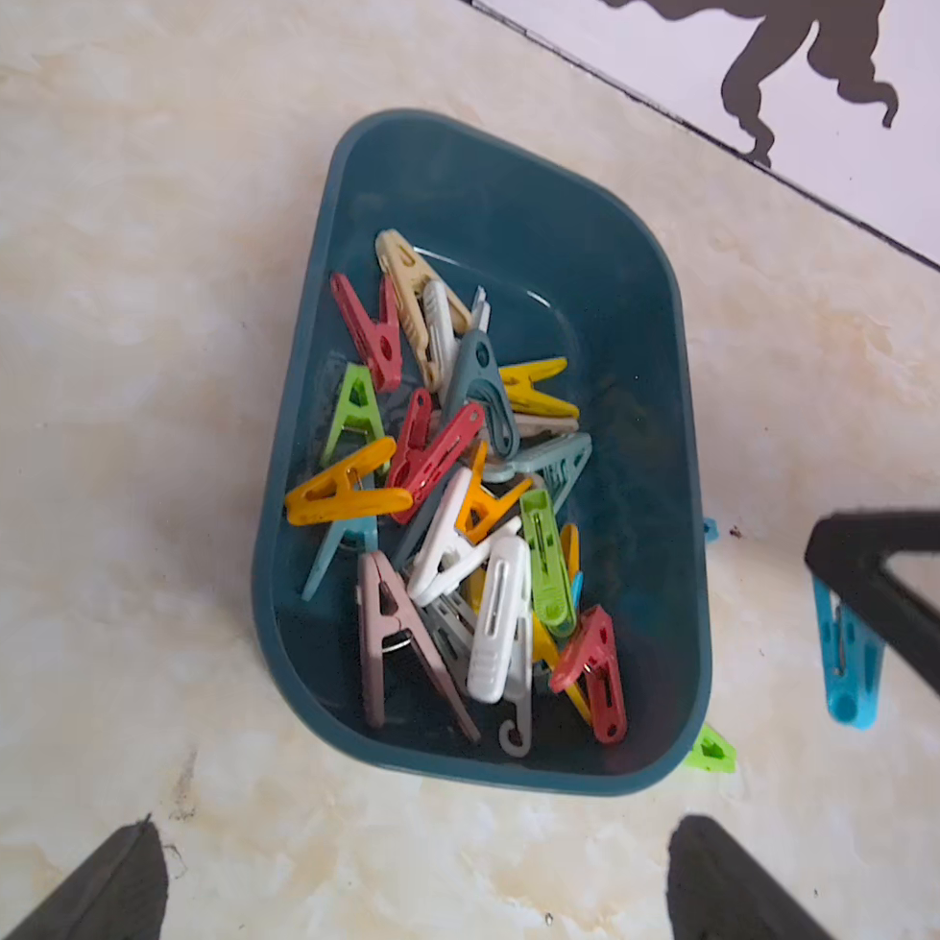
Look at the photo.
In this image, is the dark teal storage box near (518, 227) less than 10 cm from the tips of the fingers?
Nope.

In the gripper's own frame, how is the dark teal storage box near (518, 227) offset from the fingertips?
Right by 5.6 cm, up by 5.8 cm and forward by 27.5 cm.

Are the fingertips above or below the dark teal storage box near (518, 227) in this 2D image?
Below.

